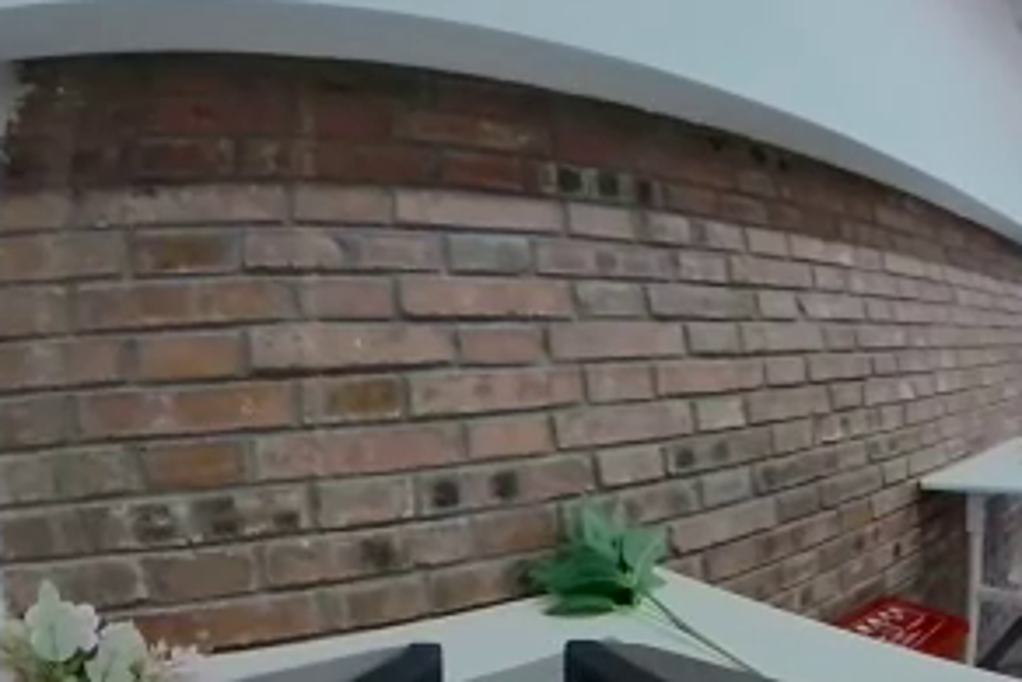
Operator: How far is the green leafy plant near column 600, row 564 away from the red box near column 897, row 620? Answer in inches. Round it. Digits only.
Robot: 28
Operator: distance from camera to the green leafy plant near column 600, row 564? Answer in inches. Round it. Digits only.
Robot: 23
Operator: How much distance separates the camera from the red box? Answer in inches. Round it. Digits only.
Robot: 32
